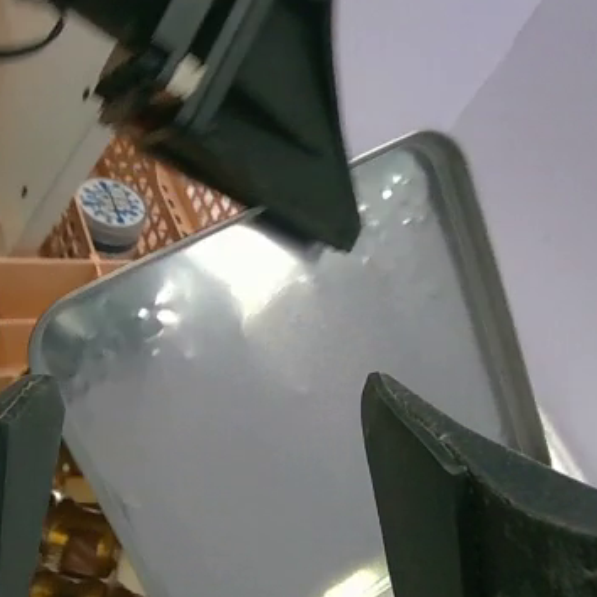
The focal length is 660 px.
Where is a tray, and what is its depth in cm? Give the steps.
Location: (215, 363)
Edge pixels: (111, 523), (509, 324)
Size in the image = sqrt((509 - 111)^2 + (523 - 324)^2) = 445 px
Actual size ≈ 17.9 cm
Distance = focal length * actual size / size in the image = 660 * 17.9 / 445 = 26.5 cm
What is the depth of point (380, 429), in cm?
12.9
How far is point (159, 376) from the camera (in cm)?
23.7
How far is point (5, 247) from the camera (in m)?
0.47
